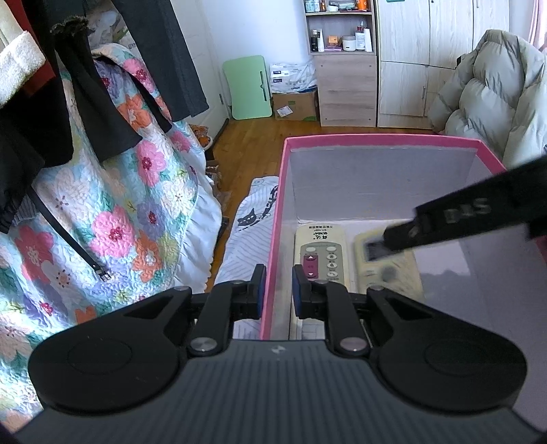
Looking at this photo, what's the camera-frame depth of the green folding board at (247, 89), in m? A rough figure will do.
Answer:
Depth: 2.15 m.
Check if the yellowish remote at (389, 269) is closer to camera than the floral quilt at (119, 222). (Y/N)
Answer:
Y.
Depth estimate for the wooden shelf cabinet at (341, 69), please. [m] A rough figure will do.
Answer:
Somewhere near 1.60 m.
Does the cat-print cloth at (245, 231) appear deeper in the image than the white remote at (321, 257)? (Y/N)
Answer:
Y.
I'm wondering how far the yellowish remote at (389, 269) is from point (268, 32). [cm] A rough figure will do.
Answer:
I'd say 216 cm.
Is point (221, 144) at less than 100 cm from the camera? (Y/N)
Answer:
N.
